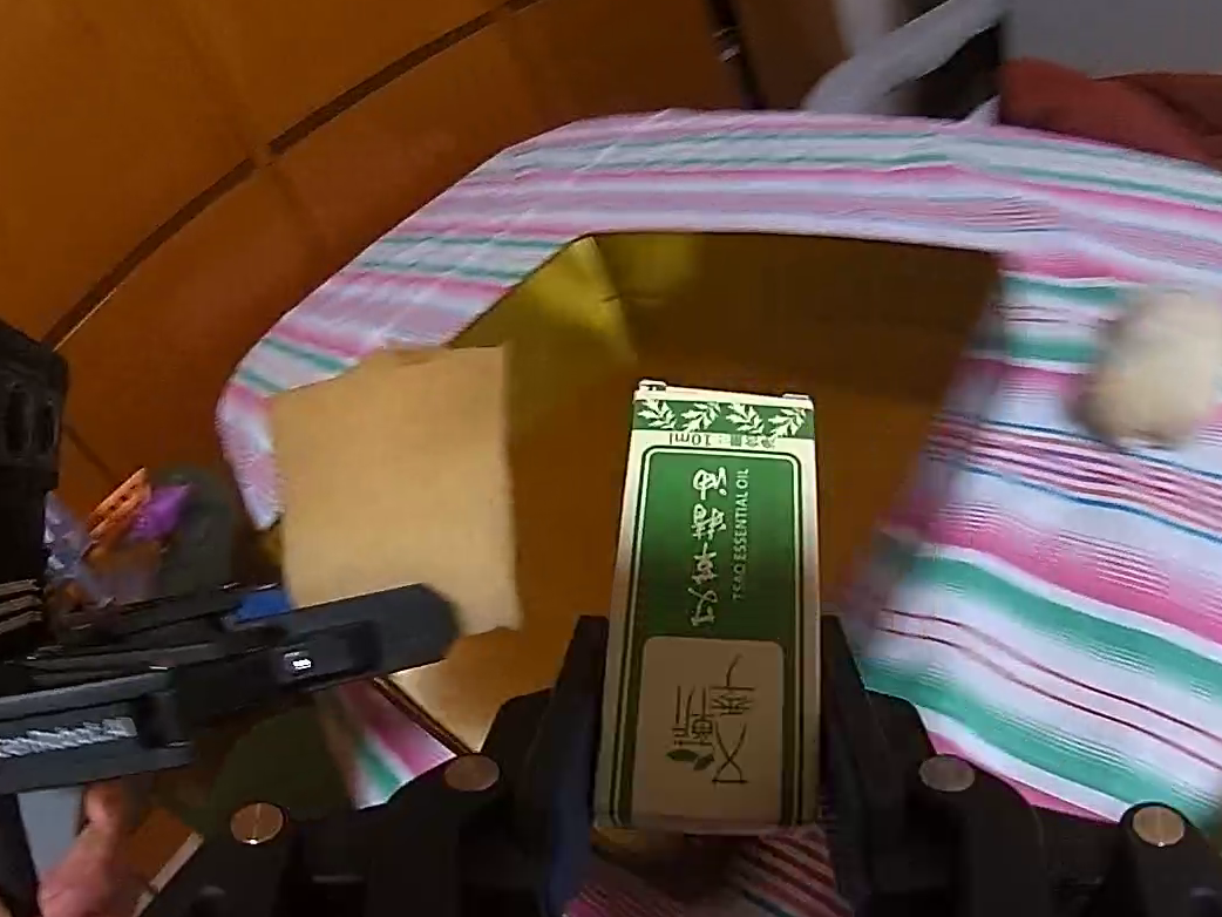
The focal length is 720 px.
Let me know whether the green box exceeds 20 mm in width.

Yes.

